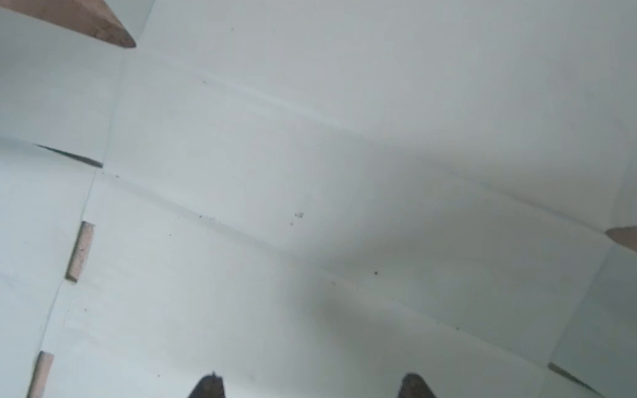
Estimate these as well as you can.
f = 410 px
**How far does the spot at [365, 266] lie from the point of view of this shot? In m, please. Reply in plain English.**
The picture puts the spot at [365, 266] at a depth of 0.130 m.

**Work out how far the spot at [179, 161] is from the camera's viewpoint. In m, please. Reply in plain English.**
Relative to the camera, the spot at [179, 161] sits at a depth of 0.132 m.

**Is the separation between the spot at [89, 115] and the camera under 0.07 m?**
no

